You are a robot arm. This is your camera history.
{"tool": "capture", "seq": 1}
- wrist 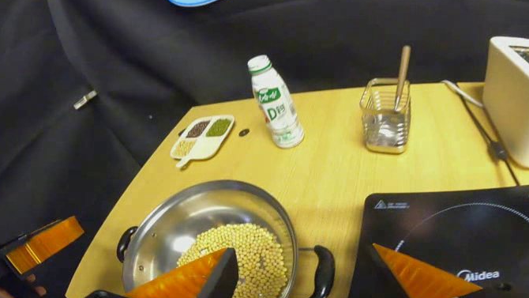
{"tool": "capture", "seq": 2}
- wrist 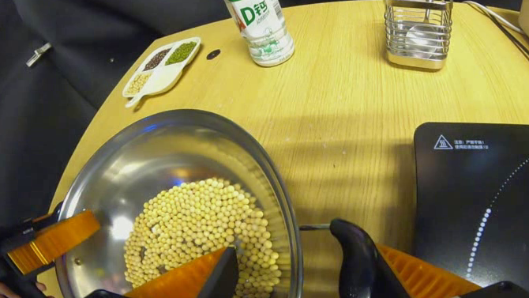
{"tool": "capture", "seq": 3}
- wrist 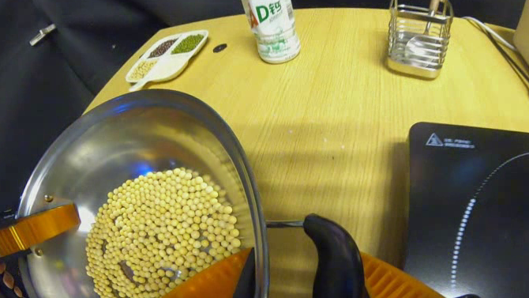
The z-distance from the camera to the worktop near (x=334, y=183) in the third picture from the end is 40.8cm.
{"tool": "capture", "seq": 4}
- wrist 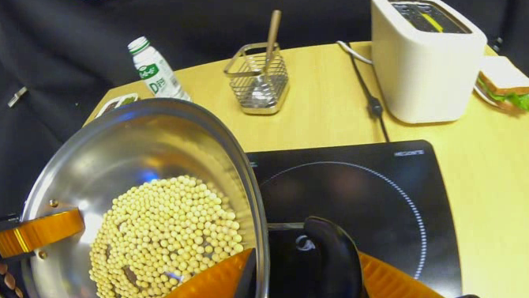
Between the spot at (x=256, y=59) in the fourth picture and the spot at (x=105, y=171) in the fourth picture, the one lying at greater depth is the spot at (x=256, y=59) in the fourth picture.
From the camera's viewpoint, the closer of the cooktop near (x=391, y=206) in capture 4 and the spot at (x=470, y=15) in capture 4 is the cooktop near (x=391, y=206) in capture 4.
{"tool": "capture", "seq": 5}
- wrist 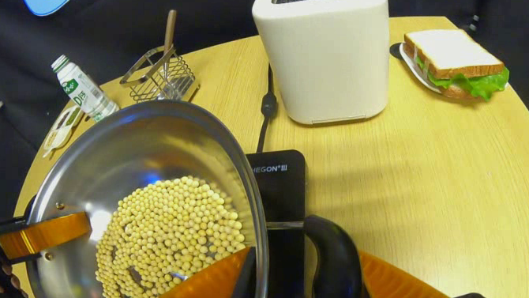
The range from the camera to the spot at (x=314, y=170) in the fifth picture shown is 27.0cm.
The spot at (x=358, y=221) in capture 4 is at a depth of 23.5cm.
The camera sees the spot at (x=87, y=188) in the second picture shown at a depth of 22.6cm.
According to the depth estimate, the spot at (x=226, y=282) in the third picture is 9.7cm from the camera.
